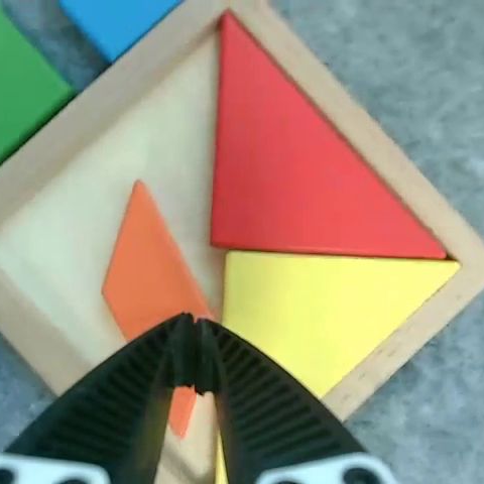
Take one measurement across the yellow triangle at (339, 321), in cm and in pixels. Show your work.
Physical size ≈ 3.6 cm
Endpoints: (337, 383), (342, 257)
Apparent size = sqrt((342 - 337)^2 + (383 - 257)^2) = 126 px
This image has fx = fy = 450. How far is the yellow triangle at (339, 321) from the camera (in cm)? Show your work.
Depth = focal length * physical size / apparent size = 450 * 3.6 / 126 = 12.9 cm
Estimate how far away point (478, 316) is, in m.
0.14
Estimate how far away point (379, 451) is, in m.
0.14
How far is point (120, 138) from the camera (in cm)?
14.1
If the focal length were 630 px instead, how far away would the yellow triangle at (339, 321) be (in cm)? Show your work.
Depth = focal length * physical size / apparent size = 630 * 3.6 / 126 = 18.0 cm
